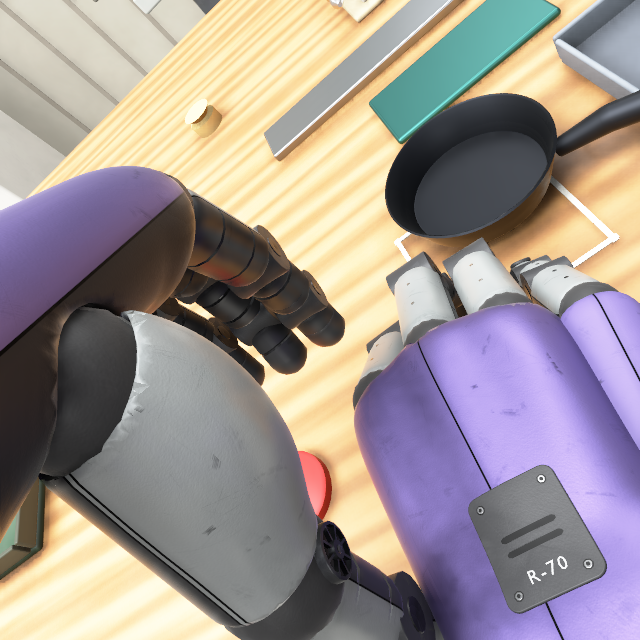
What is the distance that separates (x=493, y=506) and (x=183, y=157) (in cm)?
74.8

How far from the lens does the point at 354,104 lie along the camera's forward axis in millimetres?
639

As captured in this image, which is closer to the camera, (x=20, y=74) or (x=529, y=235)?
(x=529, y=235)

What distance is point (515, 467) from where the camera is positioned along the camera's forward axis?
0.672 ft

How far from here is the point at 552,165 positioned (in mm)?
415

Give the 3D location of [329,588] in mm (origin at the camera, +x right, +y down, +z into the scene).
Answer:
(3, 73, 155)

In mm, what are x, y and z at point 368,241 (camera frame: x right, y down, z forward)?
(45, -73, 527)

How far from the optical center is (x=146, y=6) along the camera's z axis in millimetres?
1410

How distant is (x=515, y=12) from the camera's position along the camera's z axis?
537mm

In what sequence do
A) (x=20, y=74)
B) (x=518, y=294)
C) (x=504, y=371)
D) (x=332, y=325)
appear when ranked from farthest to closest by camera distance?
(x=20, y=74) → (x=332, y=325) → (x=518, y=294) → (x=504, y=371)

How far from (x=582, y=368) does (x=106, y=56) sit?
3183 mm

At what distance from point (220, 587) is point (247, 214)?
56.3 centimetres

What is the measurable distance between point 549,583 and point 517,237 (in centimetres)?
30.4

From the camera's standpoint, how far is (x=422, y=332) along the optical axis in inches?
10.54

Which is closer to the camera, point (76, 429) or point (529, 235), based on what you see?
point (76, 429)

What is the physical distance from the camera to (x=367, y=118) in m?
0.613

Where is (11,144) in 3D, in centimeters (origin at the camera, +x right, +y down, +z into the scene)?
(-121.8, -69.3, 225.2)

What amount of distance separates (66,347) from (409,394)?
16.1 centimetres

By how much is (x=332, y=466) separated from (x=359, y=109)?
1.295 feet

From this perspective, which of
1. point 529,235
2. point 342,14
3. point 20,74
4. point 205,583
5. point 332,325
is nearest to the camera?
point 205,583

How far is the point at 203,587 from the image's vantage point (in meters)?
0.140

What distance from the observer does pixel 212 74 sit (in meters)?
0.906

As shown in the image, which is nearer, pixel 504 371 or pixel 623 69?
pixel 504 371
